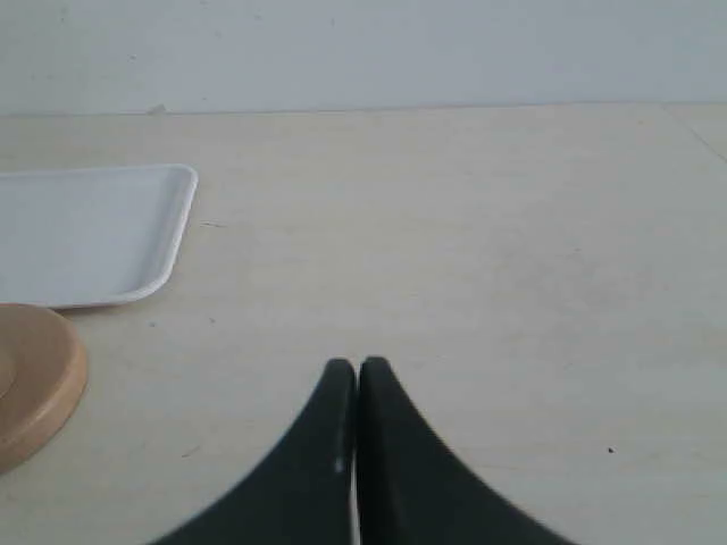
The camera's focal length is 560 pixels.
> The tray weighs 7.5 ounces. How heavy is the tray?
The tray weighs 7.5 ounces.
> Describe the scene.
A pale wood-look tabletop fills most of the view, with a plain light wall behind it. A white tray and a round brown object are partly visible at the left edge. Two dark gripper fingers reach in from the bottom.
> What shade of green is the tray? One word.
White.
> What lateral correction lines the TCP up with the tray at [95, 234]?
left 8.6 in
> if the hand moves 20 in straight ahead, does it still fall short of the tray at [95, 234]
Answer yes or no.
no
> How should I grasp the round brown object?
Grip it by its outer rim and keep it level as you lift.
